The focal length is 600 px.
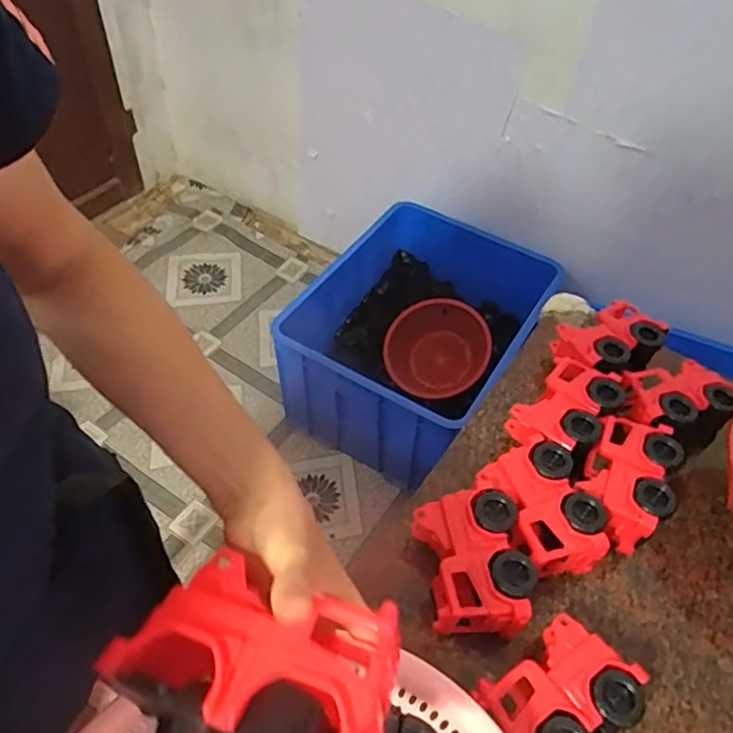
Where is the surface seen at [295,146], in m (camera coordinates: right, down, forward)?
(-0.222, -0.691, 1.907)

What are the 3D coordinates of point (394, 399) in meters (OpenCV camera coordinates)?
(0.057, 0.068, 1.210)

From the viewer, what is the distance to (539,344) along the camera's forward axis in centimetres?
89.8

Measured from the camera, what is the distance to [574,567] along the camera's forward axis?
2.152 feet

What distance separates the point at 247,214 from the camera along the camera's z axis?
2.066 metres

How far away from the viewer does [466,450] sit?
2.547ft

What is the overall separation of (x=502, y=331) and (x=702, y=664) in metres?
1.206

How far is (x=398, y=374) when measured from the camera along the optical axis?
1614 mm

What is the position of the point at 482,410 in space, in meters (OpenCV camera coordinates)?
(0.164, 0.062, 0.831)

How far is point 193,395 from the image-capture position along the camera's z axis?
39.0 centimetres

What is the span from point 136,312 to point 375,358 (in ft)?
4.098

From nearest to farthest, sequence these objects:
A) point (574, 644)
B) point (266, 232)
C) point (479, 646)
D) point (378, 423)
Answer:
point (574, 644) → point (479, 646) → point (378, 423) → point (266, 232)

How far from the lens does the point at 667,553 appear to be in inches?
27.86

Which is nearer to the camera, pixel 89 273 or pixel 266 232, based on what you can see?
pixel 89 273

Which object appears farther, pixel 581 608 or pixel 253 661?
pixel 581 608

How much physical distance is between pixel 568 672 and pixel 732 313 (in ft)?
4.261

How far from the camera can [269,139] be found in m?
1.918

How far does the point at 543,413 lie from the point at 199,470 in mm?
478

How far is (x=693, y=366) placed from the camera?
850 mm

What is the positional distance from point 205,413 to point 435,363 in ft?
4.163

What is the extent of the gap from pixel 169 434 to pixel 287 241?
1.702 m

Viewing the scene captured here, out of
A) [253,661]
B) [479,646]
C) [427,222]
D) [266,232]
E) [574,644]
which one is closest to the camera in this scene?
[253,661]

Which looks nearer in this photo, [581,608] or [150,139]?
[581,608]
